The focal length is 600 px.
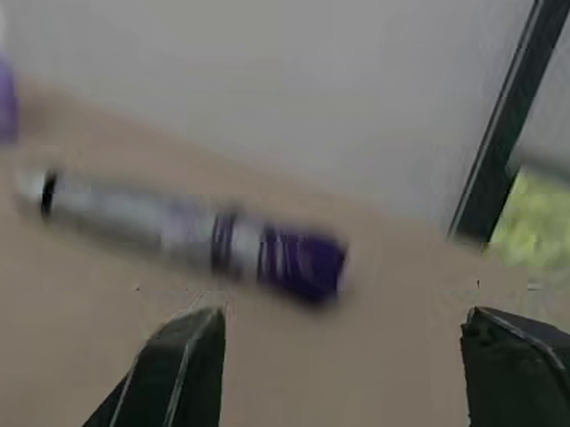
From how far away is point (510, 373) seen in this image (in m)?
0.081

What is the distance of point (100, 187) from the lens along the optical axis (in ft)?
1.290

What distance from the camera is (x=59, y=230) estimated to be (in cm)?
40.4

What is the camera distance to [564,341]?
0.251 feet

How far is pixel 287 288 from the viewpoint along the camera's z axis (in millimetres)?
369

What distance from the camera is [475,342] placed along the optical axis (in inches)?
3.82

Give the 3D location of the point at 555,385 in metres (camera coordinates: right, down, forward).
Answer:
(0.032, 0.021, 0.069)

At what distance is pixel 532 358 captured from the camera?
75mm

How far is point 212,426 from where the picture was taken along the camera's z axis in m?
0.089

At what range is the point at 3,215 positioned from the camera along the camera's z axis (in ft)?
1.336
